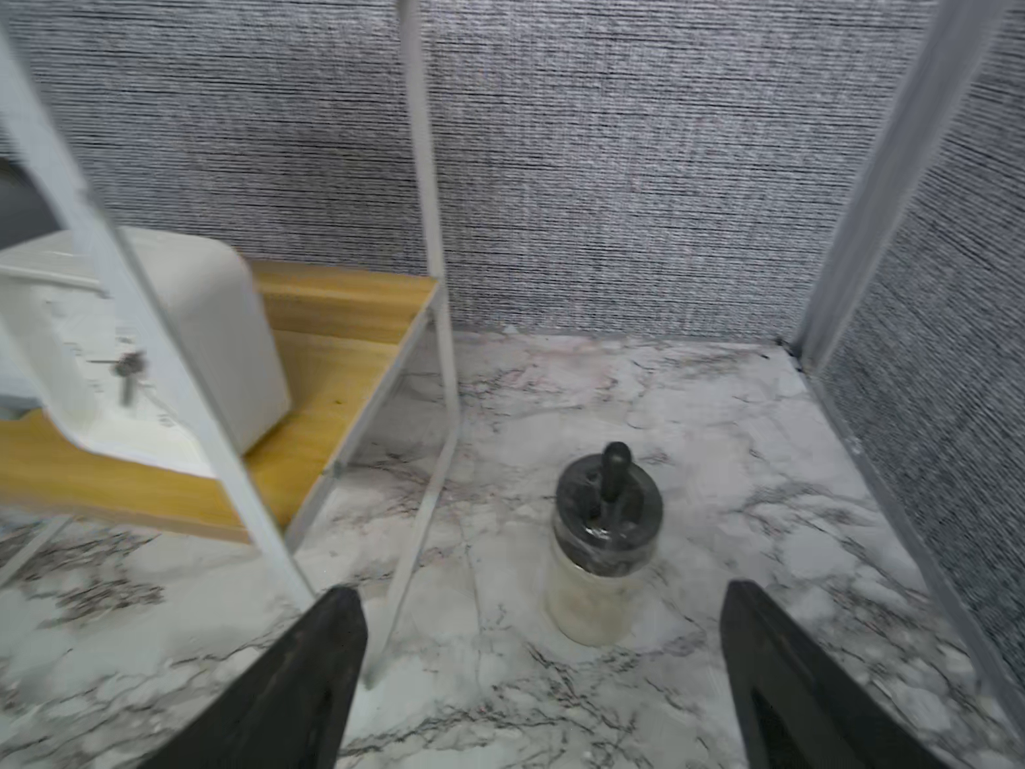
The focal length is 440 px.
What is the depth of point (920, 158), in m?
0.426
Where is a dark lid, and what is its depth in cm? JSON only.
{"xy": [609, 509], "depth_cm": 24.8}
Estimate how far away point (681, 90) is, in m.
0.441
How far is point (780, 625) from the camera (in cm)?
7.8
